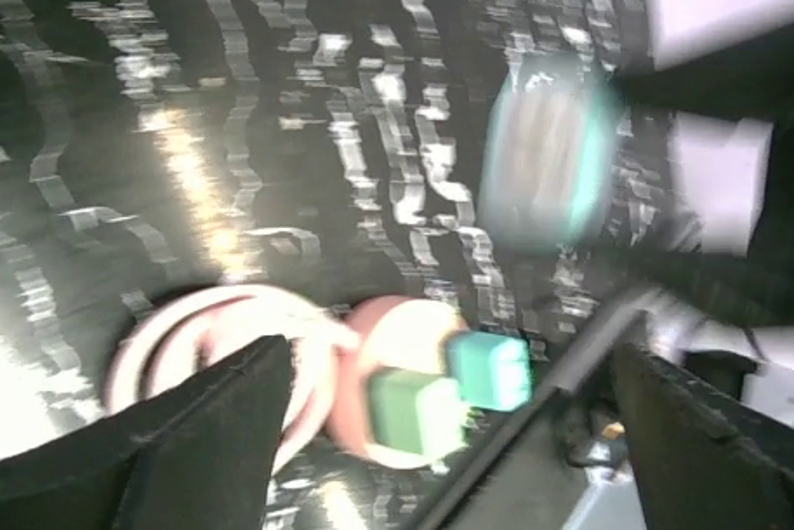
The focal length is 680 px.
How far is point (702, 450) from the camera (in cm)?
9.3
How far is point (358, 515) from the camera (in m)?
0.410
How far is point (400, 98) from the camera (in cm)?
42.3
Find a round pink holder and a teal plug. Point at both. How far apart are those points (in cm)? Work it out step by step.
Round pink holder: pixel (209, 324), depth ≈ 30.8 cm
Teal plug: pixel (490, 371), depth ≈ 39.1 cm
Gap in the image plane ≈ 13.6 cm
Depth gap = 39.1 − 30.8 = 8.3 cm
Total distance = √(gap in the image plane² + depth gap²) = √(13.6² + 8.3²) = 15.9 cm
